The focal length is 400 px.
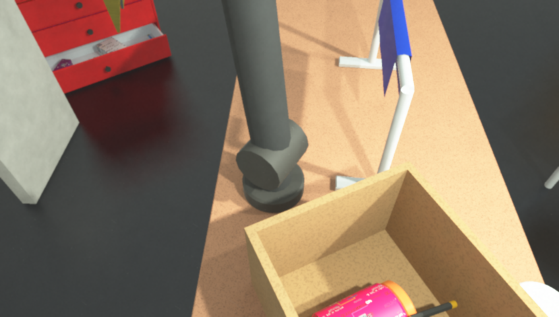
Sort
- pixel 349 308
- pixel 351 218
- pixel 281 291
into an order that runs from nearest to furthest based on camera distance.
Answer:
pixel 281 291
pixel 349 308
pixel 351 218

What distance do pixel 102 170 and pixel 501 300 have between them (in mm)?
1504

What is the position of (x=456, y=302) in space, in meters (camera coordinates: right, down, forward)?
(0.253, 0.205, 0.577)

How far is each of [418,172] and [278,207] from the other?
0.252 metres

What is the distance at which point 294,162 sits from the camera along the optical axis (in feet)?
2.203

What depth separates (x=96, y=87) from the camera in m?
1.955

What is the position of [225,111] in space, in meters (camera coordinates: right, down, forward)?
(-0.249, -0.215, 1.841)

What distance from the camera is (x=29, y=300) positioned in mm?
1276

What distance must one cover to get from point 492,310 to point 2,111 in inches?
57.94

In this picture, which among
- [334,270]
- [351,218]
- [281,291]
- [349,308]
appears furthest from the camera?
[334,270]

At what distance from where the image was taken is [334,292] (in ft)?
2.075

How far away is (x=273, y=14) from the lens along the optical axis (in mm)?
493

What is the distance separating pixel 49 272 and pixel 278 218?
3.778ft

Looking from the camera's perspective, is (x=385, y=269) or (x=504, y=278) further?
(x=385, y=269)

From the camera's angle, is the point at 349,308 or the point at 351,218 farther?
the point at 351,218

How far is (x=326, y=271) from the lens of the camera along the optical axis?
655 millimetres

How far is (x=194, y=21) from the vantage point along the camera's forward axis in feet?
7.671

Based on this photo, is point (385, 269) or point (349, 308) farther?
point (385, 269)

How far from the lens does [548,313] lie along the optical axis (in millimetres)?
509

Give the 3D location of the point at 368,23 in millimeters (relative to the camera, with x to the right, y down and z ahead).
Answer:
(253, -382, 1143)

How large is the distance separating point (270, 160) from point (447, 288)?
32.1 centimetres

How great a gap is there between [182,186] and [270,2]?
118.1 centimetres

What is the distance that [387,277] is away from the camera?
64.8 centimetres
